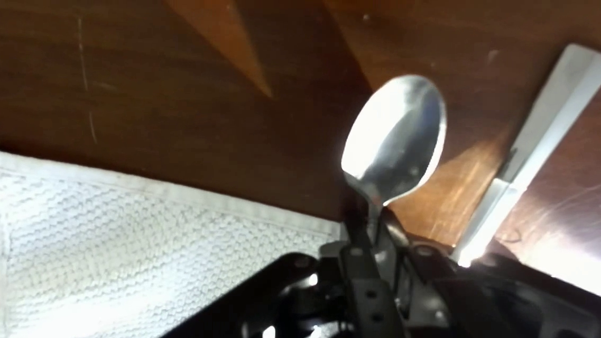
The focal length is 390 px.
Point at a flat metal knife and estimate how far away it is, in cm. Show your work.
Pixel: (556, 113)
Endpoints: (454, 251), (594, 50)
Apparent size = √((594 − 454)² + (251 − 50)²) = 245 px
Actual size ≈ 9.3 cm
Distance from the camera = focal length × actual size ÷ apparent size = 390 × 9.3 ÷ 245 = 14.8 cm
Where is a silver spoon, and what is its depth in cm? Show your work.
Pixel: (397, 137)
Endpoints: (354, 123), (424, 182)
Apparent size = √((424 − 354)² + (182 − 123)²) = 92 px
Actual size ≈ 3.4 cm
Distance from the camera = focal length × actual size ÷ apparent size = 390 × 3.4 ÷ 92 = 14.4 cm
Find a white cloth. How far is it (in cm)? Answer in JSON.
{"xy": [132, 254], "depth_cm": 18.3}
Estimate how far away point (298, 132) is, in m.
0.15
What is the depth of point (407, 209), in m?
0.17
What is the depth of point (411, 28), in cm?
13.0
